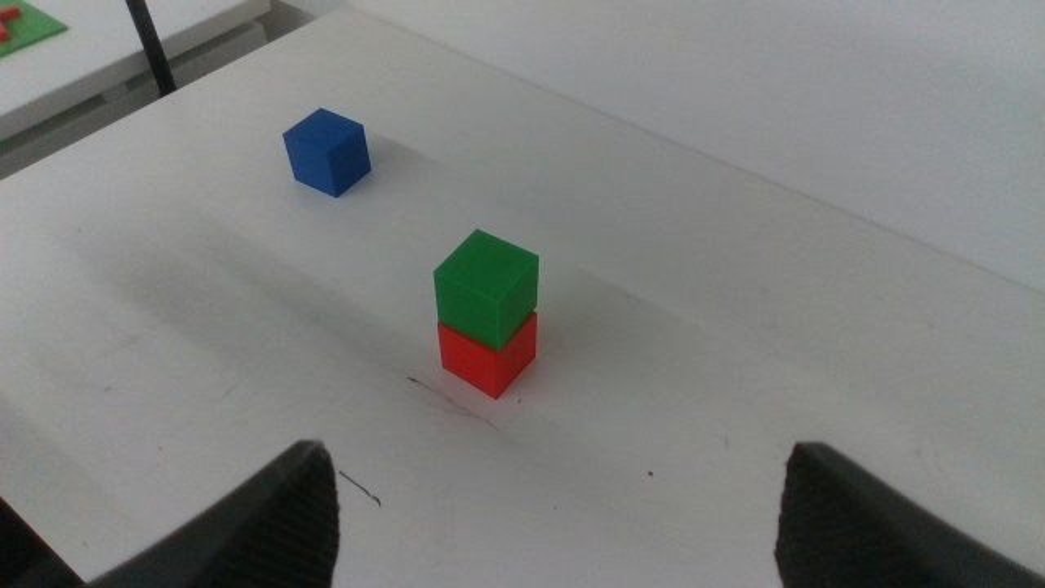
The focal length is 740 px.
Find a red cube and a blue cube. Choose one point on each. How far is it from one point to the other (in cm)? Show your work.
Red cube: at (487, 368), depth ≈ 51.1 cm
Blue cube: at (324, 141), depth ≈ 64.4 cm
Offset in the image plane ≈ 23.6 cm
Depth offset = 64.4 − 51.1 = 13.3 cm
Straight-line distance = √(offset in the image plane² + depth offset²) = √(23.6² + 13.3²) = 27.1 cm
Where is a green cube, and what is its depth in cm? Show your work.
Pixel: (487, 271)
Edge pixels: (463, 331), (507, 244)
Apparent size = √((507 − 463)² + (331 − 244)²) = 97 px
Real size ≈ 6.6 cm
Depth = focal length × real size / apparent size = 740 × 6.6 / 97 = 50.4 cm
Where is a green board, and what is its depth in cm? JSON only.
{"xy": [49, 25], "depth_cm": 88.0}
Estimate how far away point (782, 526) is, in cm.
11.8
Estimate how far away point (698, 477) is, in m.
0.488
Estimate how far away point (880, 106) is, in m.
0.601
